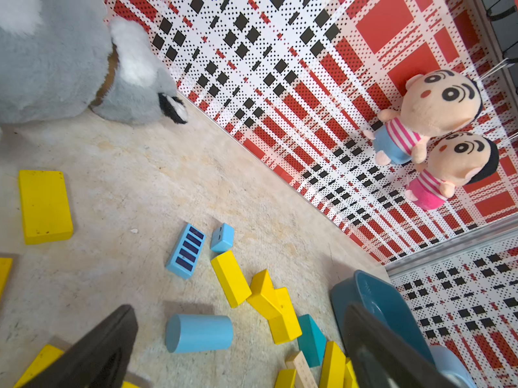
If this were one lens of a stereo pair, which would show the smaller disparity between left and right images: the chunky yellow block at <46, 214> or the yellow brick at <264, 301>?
The yellow brick

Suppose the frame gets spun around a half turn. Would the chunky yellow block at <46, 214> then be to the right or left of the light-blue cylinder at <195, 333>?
Right

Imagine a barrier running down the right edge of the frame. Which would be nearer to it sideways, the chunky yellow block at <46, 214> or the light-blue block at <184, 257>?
The light-blue block

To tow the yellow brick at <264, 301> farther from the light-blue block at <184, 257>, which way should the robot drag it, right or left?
Right

